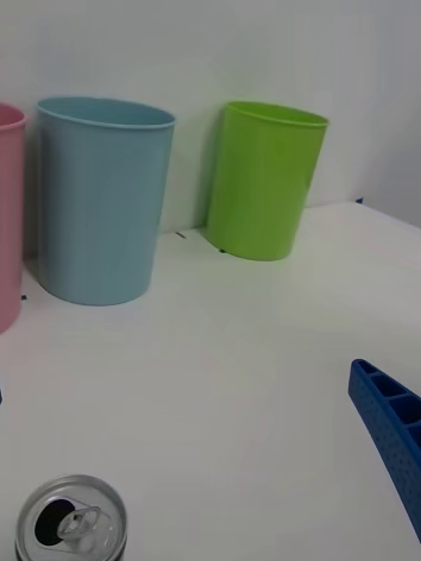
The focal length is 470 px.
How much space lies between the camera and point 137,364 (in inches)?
19.04

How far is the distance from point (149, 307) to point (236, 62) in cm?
40.7

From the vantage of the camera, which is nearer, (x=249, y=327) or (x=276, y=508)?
(x=276, y=508)

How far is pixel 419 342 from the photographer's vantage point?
1.978 feet

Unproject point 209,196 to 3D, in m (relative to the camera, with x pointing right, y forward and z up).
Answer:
(-0.002, 0.813, 0.148)

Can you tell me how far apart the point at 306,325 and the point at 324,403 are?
5.53 inches

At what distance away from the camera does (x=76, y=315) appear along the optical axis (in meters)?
0.542

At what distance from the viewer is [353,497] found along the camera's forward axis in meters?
0.388

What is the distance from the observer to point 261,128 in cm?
65.7

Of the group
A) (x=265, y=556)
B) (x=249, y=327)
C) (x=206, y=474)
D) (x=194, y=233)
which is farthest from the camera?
(x=194, y=233)

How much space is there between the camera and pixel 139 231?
0.545m

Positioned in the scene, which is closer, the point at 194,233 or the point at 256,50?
the point at 256,50

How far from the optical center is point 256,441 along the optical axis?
41.9 centimetres

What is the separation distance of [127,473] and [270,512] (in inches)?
4.36

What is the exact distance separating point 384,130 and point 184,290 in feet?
2.285

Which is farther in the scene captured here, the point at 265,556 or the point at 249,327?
the point at 249,327

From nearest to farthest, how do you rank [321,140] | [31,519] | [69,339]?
[31,519] < [69,339] < [321,140]

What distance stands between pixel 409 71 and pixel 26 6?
83.0 cm

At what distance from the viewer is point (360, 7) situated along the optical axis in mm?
810

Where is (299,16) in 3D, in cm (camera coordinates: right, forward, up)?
(14.4, 73.3, 42.8)

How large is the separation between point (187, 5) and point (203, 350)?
45.5 cm

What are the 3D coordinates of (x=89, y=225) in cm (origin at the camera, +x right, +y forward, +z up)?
(-13.5, 51.3, 6.2)

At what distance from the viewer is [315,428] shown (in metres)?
0.446
